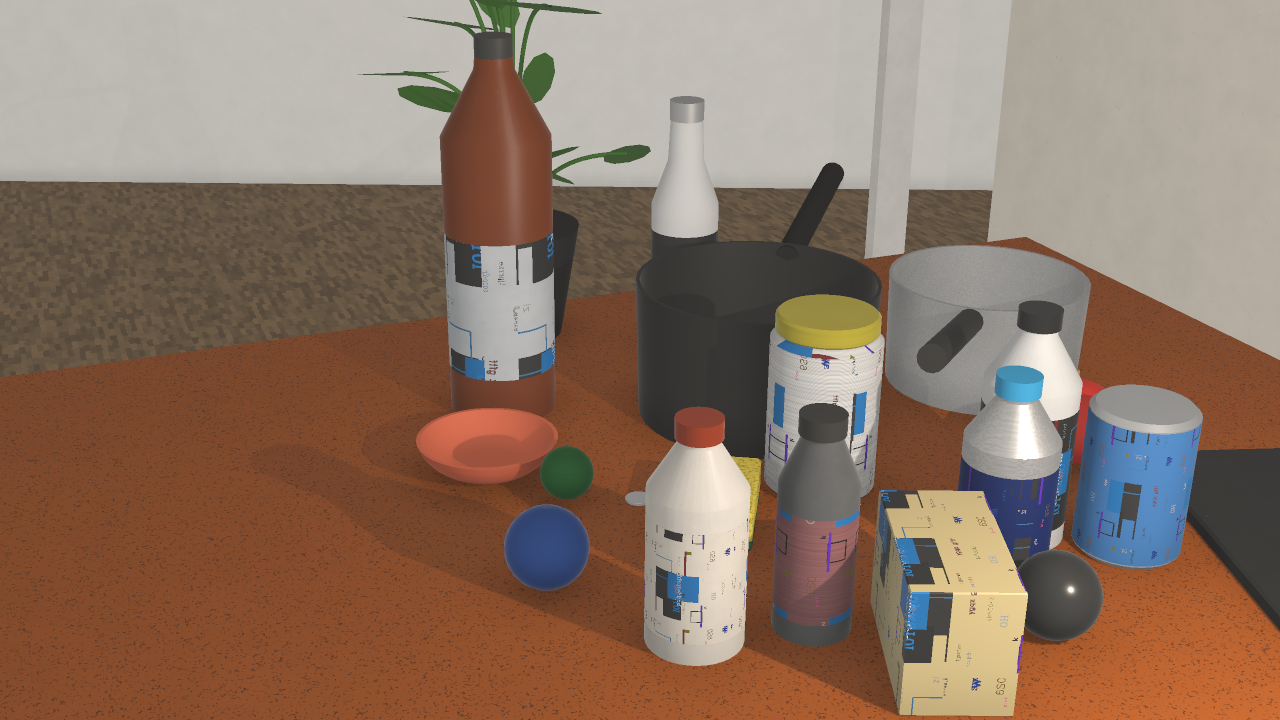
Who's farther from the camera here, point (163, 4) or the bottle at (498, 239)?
point (163, 4)
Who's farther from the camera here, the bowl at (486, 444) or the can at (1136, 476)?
the bowl
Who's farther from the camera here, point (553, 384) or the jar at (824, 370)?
point (553, 384)
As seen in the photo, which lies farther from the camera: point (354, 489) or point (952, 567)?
point (354, 489)
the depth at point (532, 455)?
1179 millimetres
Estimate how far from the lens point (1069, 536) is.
1082 millimetres
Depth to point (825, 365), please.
1069 millimetres
